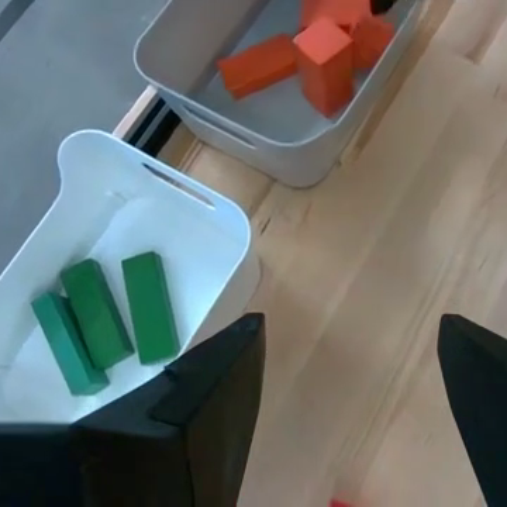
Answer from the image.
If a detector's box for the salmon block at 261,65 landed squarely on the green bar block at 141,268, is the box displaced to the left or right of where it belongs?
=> left
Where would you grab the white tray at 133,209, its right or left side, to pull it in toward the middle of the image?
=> right
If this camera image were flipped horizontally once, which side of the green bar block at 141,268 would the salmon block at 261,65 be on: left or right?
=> left
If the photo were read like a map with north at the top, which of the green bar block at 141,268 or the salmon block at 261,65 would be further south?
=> the green bar block
